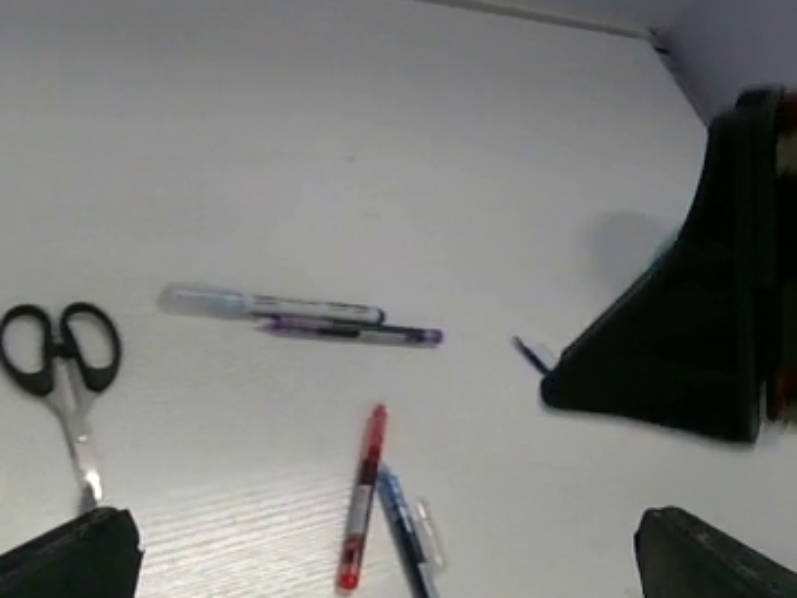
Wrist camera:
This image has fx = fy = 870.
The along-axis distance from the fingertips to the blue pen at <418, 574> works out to 0.146 meters.
